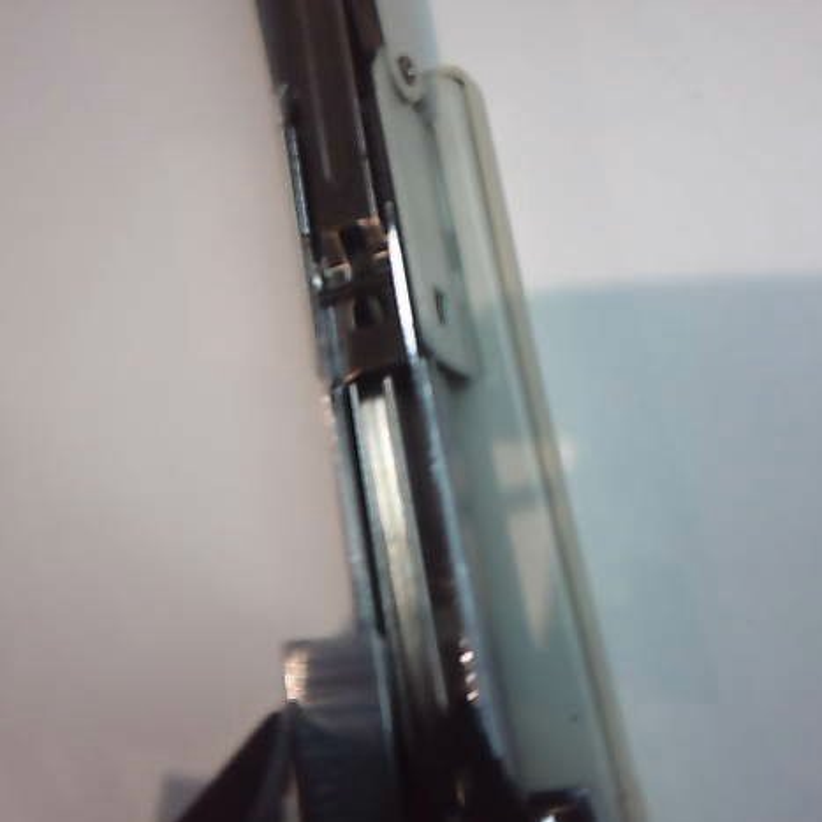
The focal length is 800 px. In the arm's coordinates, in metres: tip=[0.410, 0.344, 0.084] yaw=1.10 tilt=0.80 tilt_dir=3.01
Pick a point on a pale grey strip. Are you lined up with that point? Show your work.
Pale grey strip: at (381, 518)
Where the gripper would land if it went straight down: (371, 731)
Error right in the image ≈ -0.003 m
Error up in the image ≈ 0.025 m
Image right, in the arm's axes = (cos(yaw), sin(yaw)) = (cos(1.10), sin(1.10)) = (0.454, 0.891)
Image up, in the arm's axes = (-sin(yaw), cos(yaw)) = (-0.891, 0.454)
Move = error right · image right + error up · image up = -0.003 · (0.454, 0.891) + 0.025 · (-0.891, 0.454) = (-0.024, 0.009) m
Target = tip + move = (0.410, 0.344) + (-0.024, 0.009) = (0.386, 0.353) m
Distance to move = √((-0.024)² + 0.009²) = 0.026 m
Lined up (within 0.02 m)? 0.026 ≥ 0.02, so no
